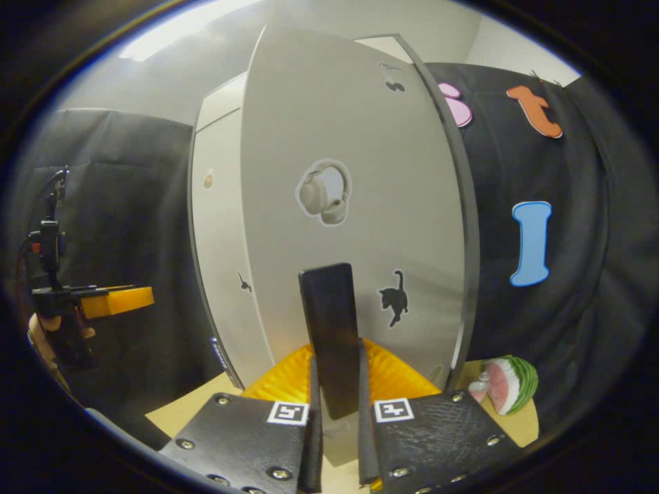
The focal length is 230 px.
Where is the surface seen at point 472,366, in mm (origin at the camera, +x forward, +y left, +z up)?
(549, -502, -479)

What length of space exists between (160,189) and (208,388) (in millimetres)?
752

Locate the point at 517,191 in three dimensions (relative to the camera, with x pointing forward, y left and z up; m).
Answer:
(0.465, -0.559, 0.197)

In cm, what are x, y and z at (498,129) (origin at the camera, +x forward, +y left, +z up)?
(44.4, -52.2, 42.8)

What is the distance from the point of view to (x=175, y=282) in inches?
23.71

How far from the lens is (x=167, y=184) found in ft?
1.950

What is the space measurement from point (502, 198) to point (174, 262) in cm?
106.2

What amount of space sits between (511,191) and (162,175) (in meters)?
1.139

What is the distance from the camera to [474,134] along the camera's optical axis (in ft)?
1.601

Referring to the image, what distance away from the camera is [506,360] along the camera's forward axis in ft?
1.409

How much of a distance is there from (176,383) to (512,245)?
47.45 inches

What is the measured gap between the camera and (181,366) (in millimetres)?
519

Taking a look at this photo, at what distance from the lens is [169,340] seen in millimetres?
525

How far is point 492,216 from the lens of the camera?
52.1cm

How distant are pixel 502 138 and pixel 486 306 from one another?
2.054ft

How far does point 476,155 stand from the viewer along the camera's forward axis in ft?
1.653

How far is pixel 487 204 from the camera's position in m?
0.523

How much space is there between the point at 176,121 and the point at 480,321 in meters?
1.417
